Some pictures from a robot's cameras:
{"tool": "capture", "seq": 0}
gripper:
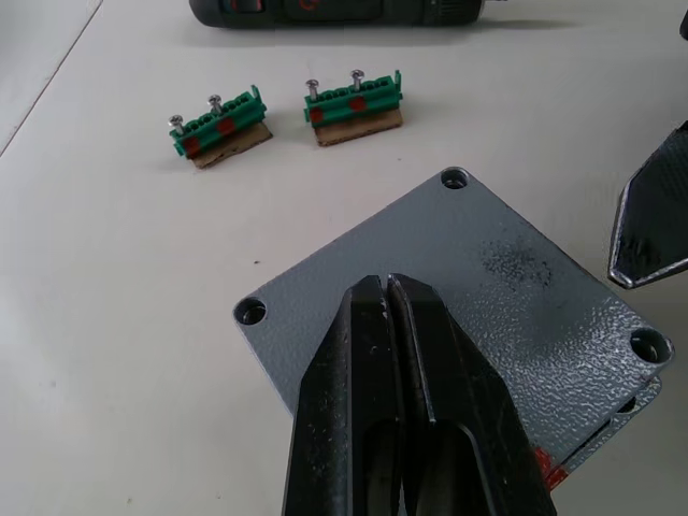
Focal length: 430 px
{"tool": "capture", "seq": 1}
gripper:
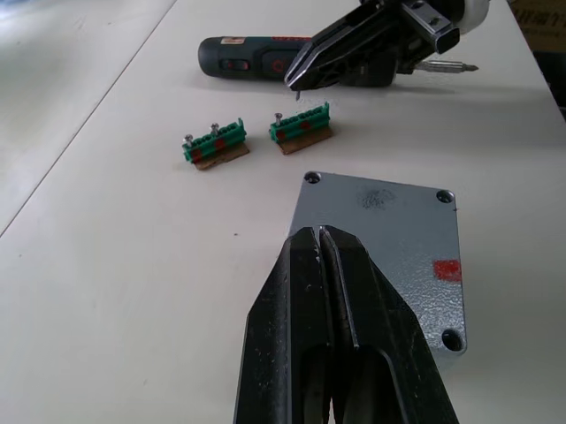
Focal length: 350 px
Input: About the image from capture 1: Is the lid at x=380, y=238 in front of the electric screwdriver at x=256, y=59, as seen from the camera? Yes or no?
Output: Yes.
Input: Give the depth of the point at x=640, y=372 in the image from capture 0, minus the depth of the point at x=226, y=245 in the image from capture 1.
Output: -12.7cm.
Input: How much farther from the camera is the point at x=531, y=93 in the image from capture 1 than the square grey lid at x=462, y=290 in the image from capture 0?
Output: 18.4cm.
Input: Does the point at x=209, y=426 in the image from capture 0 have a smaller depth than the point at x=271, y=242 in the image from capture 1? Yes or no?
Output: Yes.
